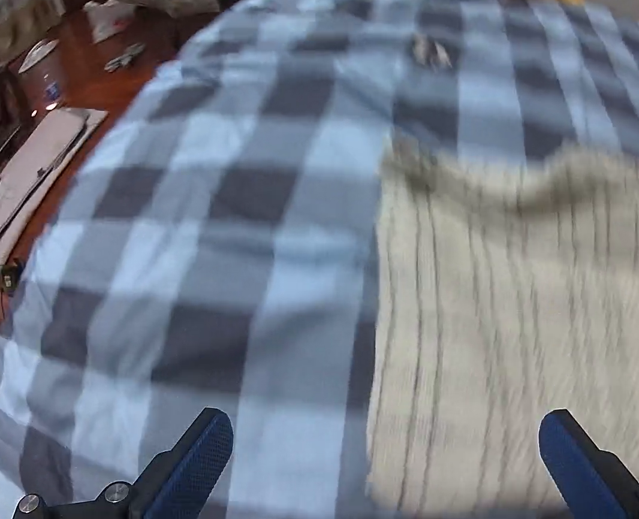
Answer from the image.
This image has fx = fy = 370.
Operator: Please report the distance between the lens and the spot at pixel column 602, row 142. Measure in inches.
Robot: 13.2 in, roughly.
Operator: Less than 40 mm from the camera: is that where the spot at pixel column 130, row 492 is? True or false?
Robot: false
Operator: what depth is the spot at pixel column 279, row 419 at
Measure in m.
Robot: Somewhere near 0.232 m.
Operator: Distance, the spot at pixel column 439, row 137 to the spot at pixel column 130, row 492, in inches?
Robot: ~14.5 in
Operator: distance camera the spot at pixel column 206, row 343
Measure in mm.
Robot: Its depth is about 261 mm.
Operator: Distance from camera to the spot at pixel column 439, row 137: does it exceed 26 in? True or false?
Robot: false
